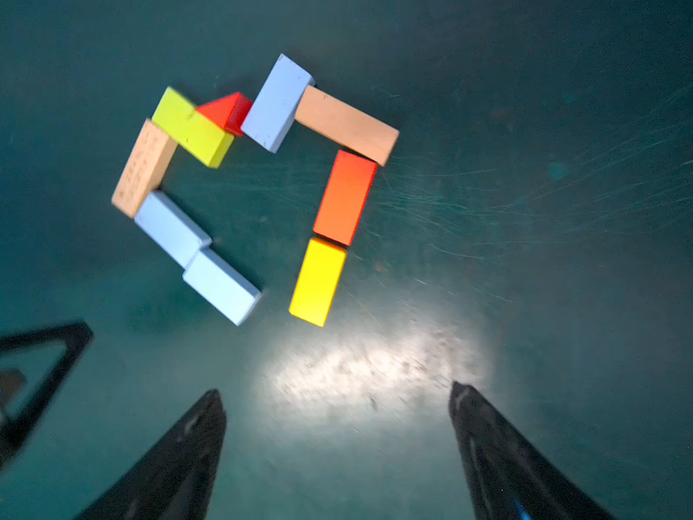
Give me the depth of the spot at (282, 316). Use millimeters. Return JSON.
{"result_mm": 246}
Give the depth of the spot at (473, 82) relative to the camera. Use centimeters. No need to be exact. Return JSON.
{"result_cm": 21}
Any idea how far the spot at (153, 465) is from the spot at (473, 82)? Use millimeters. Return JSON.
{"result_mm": 257}
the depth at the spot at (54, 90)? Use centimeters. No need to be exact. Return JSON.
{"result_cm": 25}
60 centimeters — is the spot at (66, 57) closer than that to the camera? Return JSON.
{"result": true}
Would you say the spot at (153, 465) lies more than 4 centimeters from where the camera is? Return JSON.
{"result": true}
